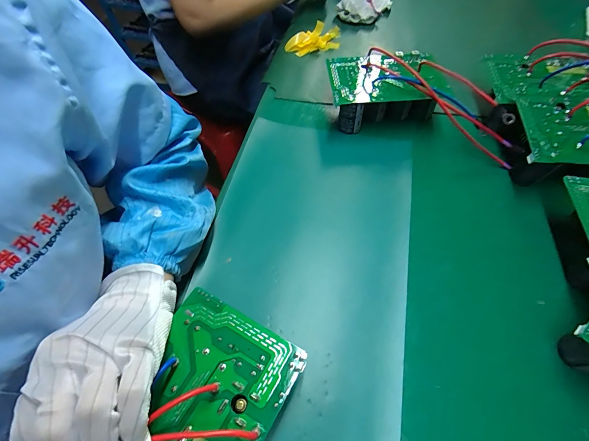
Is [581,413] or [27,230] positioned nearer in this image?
[27,230]

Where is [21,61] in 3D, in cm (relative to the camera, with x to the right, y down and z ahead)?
(-14.5, -8.4, 16.1)

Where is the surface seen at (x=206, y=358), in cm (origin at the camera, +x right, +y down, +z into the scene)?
(-6.7, 10.5, 23.2)

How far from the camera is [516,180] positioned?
394mm

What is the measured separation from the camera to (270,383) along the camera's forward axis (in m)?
0.223

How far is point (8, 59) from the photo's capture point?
15.9cm

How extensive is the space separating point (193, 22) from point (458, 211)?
1.837 feet

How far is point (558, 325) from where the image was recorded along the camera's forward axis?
29.6 centimetres

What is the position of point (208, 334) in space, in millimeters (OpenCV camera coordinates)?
(-68, 91, 241)

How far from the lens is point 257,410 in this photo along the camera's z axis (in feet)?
0.700

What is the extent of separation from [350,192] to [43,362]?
0.345m

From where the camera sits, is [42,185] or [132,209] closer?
[42,185]

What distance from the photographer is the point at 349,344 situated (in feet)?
0.937

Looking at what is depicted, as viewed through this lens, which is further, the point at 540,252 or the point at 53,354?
the point at 540,252

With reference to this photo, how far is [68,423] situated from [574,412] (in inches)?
14.70

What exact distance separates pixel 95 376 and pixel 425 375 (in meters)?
0.258

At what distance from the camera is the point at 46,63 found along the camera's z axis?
17.3 centimetres

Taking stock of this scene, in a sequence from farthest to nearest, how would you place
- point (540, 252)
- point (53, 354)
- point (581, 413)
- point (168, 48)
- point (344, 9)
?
point (168, 48) > point (344, 9) > point (540, 252) > point (581, 413) > point (53, 354)

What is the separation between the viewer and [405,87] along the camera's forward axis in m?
0.414

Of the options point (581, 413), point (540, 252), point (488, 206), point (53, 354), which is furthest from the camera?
point (488, 206)

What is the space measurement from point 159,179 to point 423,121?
1.225ft

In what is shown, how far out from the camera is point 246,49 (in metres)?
0.703
